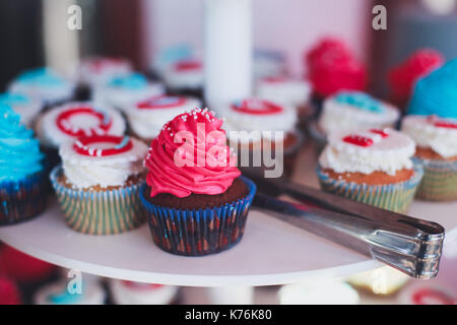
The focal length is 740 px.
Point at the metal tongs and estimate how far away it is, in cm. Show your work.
Position in the image: (356, 225)
Edge pixels: (249, 175), (440, 256)
Span in pixels = √((440 - 249)² + (256 - 175)²) = 207 px
Real span ≈ 12.7 cm
Distance from the camera = focal length × real span / span in pixels = 740 × 12.7 / 207 = 45.4 cm
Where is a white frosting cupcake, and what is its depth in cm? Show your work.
Position in the image: (368, 151)
Edge pixels: (321, 153), (414, 150)
Span in pixels = √((414 - 321)² + (153 - 150)²) = 93 px
Real span ≈ 6.4 cm
Distance from the camera = focal length × real span / span in pixels = 740 × 6.4 / 93 = 50.9 cm
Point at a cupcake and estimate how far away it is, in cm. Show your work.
Position in the image: (195, 187)
Edge pixels: (187, 113), (201, 254)
Span in pixels = √((201 - 187)² + (254 - 113)²) = 142 px
Real span ≈ 8.9 cm
Distance from the camera = focal length × real span / span in pixels = 740 × 8.9 / 142 = 46.4 cm
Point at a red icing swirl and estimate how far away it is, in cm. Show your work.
Position in the image: (191, 156)
Edge pixels: (149, 185), (224, 133)
Span in pixels = √((224 - 149)² + (185 - 133)²) = 91 px
Real span ≈ 5.6 cm
Distance from the camera = focal length × real span / span in pixels = 740 × 5.6 / 91 = 45.5 cm
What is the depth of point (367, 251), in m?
0.453
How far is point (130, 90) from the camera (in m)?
0.669
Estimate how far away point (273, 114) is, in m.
0.569
